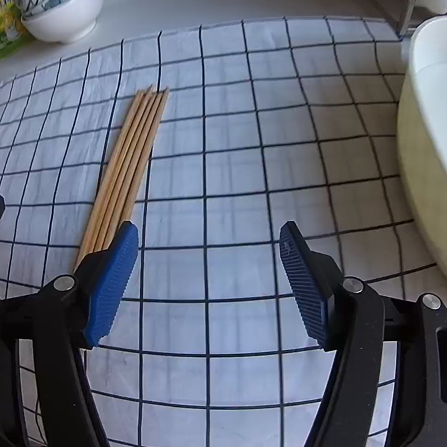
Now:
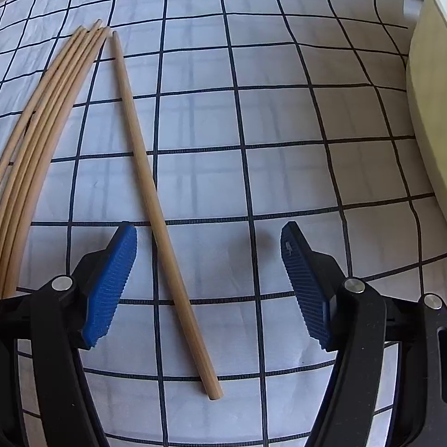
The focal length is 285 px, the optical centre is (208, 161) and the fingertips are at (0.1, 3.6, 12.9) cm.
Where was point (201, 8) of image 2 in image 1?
[232, 75]
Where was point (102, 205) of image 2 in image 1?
[168, 237]
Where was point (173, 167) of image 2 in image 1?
[218, 207]
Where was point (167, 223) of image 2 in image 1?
[208, 247]
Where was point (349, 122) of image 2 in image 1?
[347, 168]
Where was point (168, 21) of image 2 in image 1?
[207, 88]
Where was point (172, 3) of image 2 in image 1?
[209, 70]
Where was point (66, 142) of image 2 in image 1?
[141, 188]
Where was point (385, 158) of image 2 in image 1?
[375, 194]
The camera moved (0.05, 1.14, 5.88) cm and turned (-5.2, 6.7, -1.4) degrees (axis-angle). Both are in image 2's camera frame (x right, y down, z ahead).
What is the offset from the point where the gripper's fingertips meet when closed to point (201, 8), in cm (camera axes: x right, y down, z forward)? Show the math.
Match in image 1: (232, 75)
Lens distortion: too large to triangulate
Depth by eye ≈ 19.1 cm
Right of the camera ≈ -0.5 cm
Down from the camera ≈ -11.5 cm
Offset = (right, down, depth) − fingertips = (-0.5, -11.5, 19.1) − (0.1, 3.6, 12.9) = (-0.6, -15.1, 6.2) cm
Between the fingers? no
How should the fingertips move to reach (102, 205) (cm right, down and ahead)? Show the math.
Match in image 1: (168, 237)
Lens distortion: too large to triangulate
Depth by eye ≈ 13.2 cm
Right of the camera ≈ -5.2 cm
Down from the camera ≈ 2.2 cm
Offset = (right, down, depth) − fingertips = (-5.2, 2.2, 13.2) − (0.1, 3.6, 12.9) = (-5.3, -1.4, 0.3) cm
Between the fingers? no
